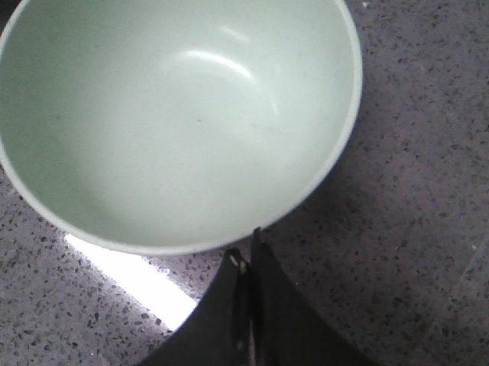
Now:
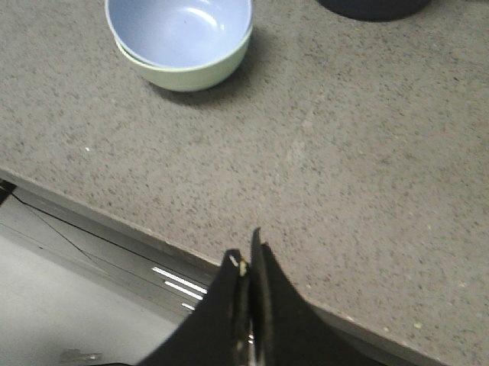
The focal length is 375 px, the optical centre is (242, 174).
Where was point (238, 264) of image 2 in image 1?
on the gripper
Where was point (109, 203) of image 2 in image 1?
out of view
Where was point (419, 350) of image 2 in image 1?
out of view
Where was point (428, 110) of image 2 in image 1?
out of view
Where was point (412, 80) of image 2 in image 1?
out of view
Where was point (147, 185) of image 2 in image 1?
out of view
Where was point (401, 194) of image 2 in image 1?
out of view
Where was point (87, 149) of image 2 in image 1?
out of view
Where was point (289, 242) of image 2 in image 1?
out of view
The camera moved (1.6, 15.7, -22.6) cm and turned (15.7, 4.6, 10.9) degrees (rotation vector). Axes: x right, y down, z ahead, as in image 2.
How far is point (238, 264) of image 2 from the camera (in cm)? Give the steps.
In image 1: it moves with the camera, so can't triangulate
Depth ≈ 10.0 cm
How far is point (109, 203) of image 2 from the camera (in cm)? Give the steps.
In image 1: out of view, so can't triangulate
Depth ≈ 33.0 cm
